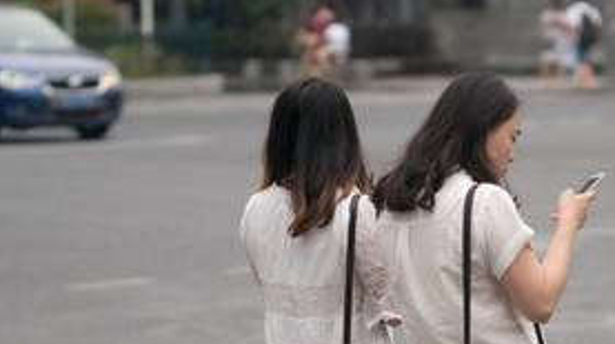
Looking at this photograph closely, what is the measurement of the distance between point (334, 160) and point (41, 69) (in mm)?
27816

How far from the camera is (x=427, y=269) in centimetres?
638

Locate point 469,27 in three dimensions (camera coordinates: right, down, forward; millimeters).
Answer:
(3757, -3346, 63151)

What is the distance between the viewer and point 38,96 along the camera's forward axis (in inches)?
1335

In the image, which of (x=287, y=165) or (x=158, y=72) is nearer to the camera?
(x=287, y=165)

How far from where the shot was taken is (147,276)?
59.2 ft

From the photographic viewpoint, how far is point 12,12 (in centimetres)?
3625

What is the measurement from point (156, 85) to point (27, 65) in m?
16.2

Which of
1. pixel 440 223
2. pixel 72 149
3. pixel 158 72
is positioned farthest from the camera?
pixel 158 72

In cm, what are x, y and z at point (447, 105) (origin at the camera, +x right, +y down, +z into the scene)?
(33, -16, 643)

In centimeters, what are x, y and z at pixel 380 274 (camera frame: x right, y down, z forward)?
(18, 25, 654)

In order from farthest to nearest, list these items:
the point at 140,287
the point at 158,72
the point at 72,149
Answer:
the point at 158,72, the point at 72,149, the point at 140,287

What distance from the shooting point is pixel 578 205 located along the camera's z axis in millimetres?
6391

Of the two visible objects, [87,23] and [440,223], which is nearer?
[440,223]

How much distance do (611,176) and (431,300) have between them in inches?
770

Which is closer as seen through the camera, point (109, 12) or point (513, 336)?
point (513, 336)

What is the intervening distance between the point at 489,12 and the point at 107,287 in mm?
44717

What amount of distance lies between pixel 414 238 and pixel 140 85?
43727mm

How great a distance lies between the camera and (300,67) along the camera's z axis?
55.5m

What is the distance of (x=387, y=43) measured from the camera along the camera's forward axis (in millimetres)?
64089

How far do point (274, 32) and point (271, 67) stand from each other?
1.41 m

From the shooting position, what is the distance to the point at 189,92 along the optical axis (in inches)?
2024

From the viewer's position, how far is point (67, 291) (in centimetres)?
1732
